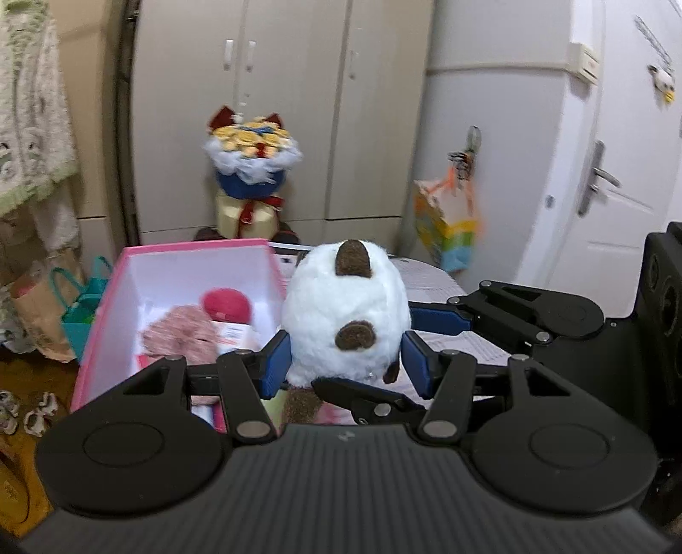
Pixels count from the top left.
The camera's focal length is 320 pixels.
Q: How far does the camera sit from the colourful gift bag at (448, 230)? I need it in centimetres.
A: 86.4 centimetres
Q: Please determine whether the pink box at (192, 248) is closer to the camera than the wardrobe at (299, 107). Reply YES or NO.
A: YES
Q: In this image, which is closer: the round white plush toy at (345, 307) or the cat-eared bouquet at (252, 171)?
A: the round white plush toy
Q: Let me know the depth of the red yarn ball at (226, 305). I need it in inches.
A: 13.8 inches
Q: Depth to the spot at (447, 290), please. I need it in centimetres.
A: 59.7 centimetres
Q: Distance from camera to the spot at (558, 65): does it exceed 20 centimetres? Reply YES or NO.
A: YES
